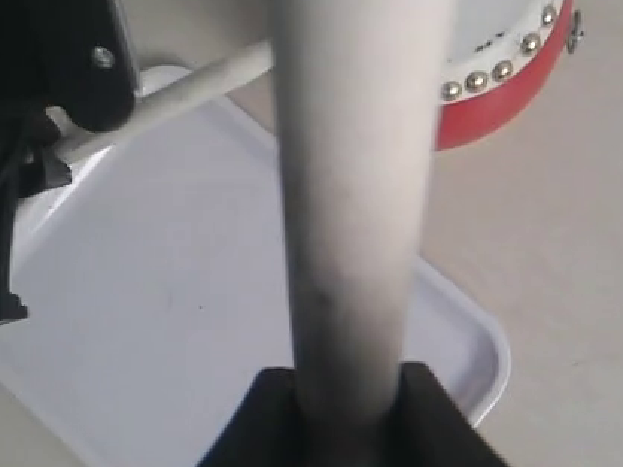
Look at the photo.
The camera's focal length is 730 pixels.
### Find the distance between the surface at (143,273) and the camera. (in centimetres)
40.7cm

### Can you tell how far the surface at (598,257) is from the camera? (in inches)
15.0in

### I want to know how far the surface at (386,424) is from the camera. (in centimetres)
10.8cm

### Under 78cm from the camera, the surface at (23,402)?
yes

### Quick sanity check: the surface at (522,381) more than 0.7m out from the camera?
no

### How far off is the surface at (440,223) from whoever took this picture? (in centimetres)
39.0cm

